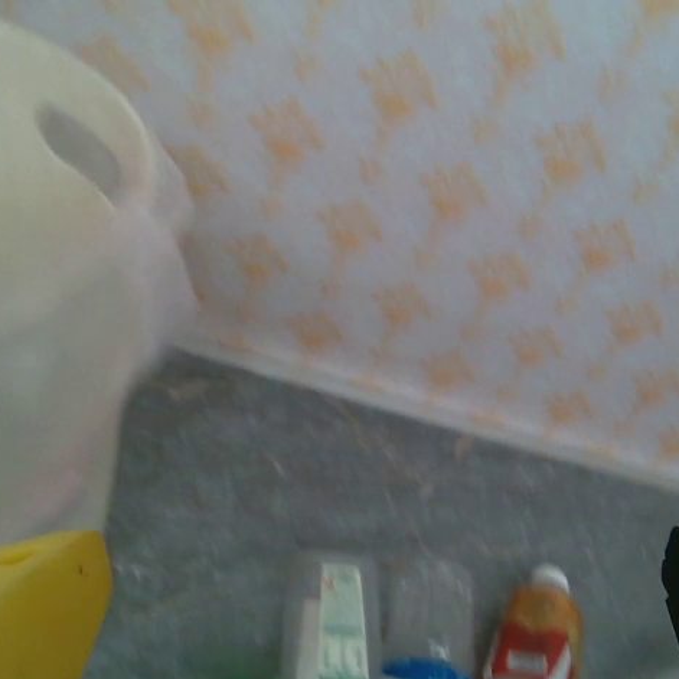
### Should an alarm that triggers when the orange bottle located at 534,656 is left of the gripper in the camera view stay silent?
yes

### After the wrist spins the camera half a turn around its viewing axis, where would the orange bottle located at 534,656 be relative to the blue-capped bottle located at 428,652: right or left?
left

